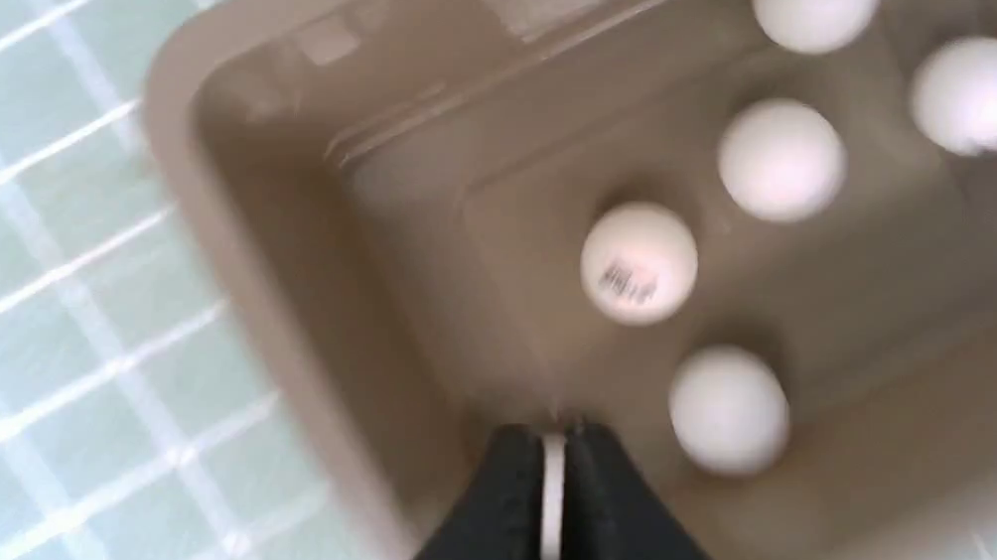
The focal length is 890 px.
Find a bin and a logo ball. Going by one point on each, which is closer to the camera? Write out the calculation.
Bin: pixel (185, 128), depth ~ 22.9 cm
Logo ball: pixel (640, 261), depth ~ 29.5 cm
Compare the depths: 22.9 < 29.5
Answer: bin
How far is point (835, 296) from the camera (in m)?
0.347
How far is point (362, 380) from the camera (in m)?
0.260
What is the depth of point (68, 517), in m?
0.324
